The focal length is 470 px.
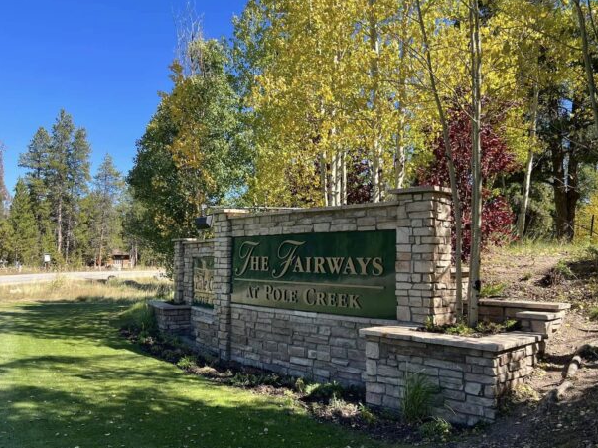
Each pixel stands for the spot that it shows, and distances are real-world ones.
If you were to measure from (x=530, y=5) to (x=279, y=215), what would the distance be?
4.47m

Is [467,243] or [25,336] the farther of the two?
[25,336]

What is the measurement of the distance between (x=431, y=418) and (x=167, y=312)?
7933 millimetres

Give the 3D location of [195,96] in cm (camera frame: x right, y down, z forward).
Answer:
(-311, -378, 1416)

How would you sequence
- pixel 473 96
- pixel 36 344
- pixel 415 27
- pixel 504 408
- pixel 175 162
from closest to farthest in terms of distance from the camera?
1. pixel 504 408
2. pixel 473 96
3. pixel 415 27
4. pixel 36 344
5. pixel 175 162

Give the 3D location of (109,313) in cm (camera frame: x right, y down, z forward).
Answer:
(-659, 312, 1603)

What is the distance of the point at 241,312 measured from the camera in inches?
339

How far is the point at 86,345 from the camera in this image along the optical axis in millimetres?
10256

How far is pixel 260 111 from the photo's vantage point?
37.9 ft

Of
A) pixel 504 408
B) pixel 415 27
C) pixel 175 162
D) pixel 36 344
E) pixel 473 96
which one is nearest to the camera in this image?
pixel 504 408

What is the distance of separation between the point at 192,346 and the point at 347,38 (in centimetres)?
700

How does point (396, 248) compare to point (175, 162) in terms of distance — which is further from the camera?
point (175, 162)

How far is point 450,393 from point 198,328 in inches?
261

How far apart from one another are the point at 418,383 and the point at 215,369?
4.32 meters

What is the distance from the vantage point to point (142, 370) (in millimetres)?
8065

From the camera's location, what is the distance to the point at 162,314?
1140 centimetres

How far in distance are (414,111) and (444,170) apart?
1478 millimetres

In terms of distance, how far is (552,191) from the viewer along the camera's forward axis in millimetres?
19338

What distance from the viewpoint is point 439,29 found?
8.14 meters

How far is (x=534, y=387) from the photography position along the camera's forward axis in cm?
490

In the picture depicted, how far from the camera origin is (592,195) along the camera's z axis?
17459 mm

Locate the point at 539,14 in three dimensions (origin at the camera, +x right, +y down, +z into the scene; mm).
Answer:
(2884, -2505, 5880)
